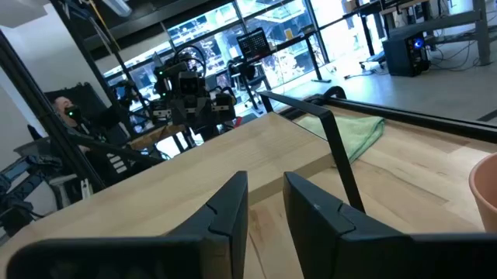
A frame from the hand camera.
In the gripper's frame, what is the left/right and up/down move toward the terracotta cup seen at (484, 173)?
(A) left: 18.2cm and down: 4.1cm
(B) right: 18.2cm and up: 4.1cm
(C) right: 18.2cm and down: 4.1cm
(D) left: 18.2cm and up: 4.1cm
C
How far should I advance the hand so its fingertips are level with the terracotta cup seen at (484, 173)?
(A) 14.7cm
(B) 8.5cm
B
